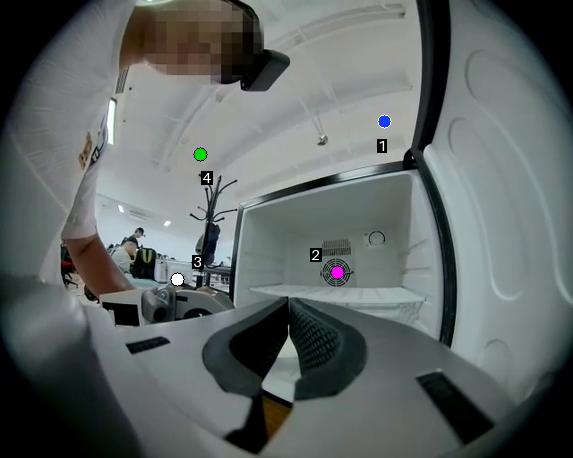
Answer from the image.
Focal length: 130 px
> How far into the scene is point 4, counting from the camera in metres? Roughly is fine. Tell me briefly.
Maybe 2.9m.
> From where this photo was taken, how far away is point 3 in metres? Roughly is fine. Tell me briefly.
Its depth is about 1.4m.
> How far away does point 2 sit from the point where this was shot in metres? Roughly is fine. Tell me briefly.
Approximately 0.4m.
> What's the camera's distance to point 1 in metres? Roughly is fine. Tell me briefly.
Its depth is about 2.0m.
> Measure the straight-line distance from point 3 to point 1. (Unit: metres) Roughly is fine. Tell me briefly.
I get 4.6m.
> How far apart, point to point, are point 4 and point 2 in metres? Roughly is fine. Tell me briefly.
It comes to 4.1m.
